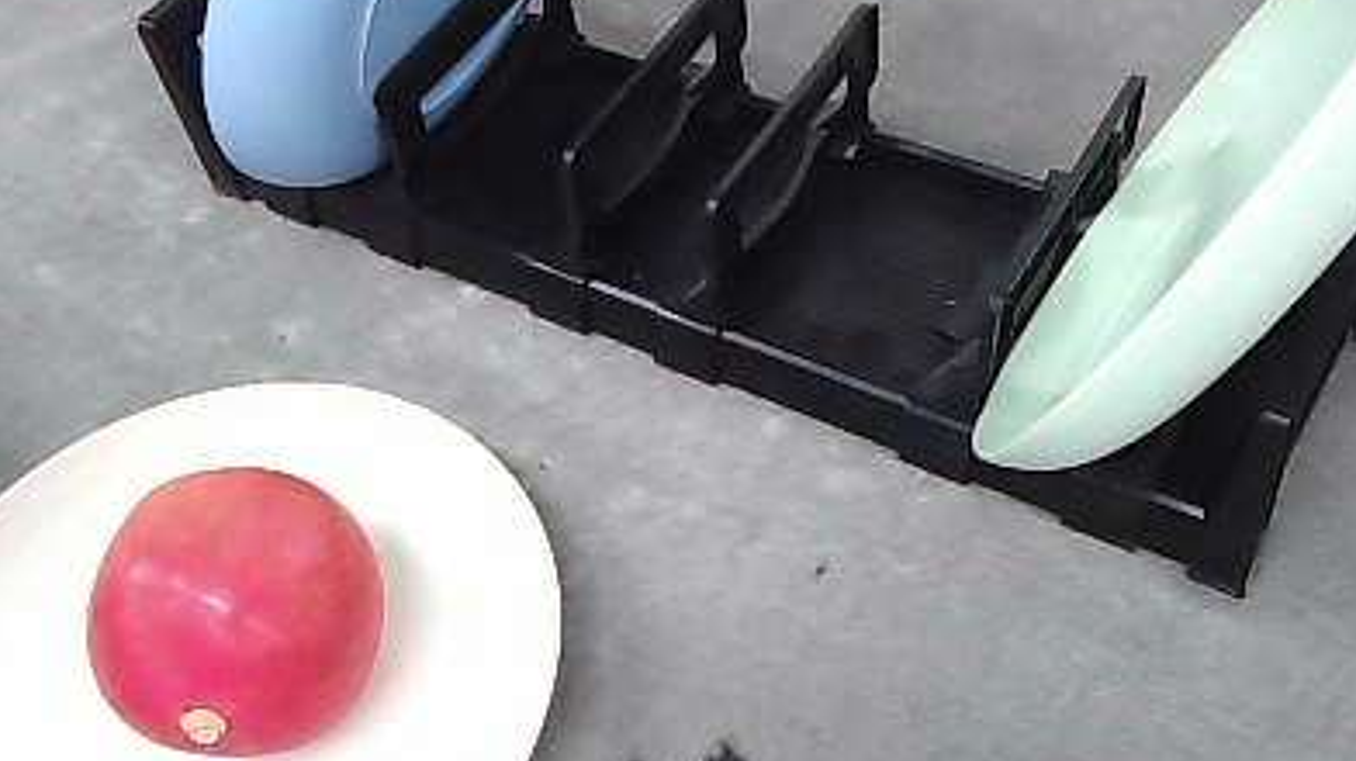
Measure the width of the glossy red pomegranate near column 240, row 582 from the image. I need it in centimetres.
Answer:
about 7.6 centimeters
